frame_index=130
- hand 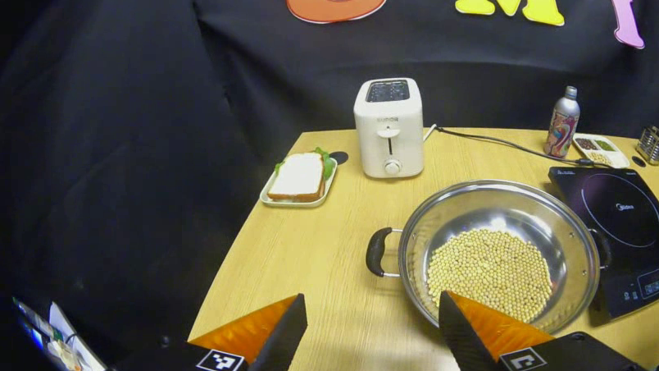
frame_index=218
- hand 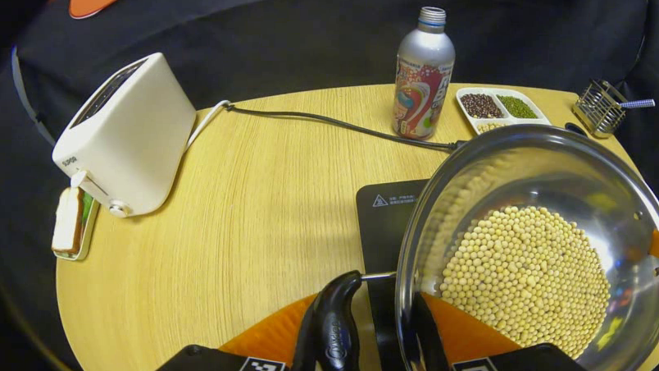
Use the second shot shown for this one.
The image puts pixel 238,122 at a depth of sixteen inches.
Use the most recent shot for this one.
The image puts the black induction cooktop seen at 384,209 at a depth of eight inches.
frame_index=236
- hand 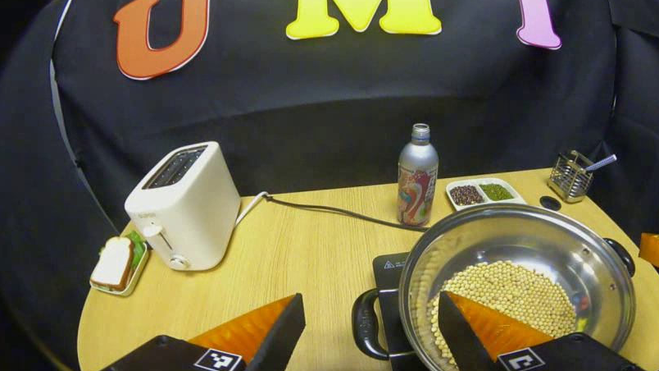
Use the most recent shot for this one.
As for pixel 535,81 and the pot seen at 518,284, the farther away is pixel 535,81.
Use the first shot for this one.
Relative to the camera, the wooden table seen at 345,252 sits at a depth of fifteen inches.
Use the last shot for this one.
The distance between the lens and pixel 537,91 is twenty inches.
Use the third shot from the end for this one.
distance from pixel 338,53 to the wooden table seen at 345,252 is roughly twenty-three inches
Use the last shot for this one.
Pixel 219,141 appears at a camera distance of twenty-four inches.
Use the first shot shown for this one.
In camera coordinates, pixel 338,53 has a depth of twenty-five inches.
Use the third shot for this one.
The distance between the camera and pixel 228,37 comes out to nineteen inches.
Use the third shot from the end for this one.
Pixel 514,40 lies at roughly nineteen inches from the camera.
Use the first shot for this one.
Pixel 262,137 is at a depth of thirty-two inches.
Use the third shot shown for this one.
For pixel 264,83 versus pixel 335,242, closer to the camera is pixel 335,242.
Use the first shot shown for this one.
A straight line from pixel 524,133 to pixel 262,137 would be thirty-one inches long.
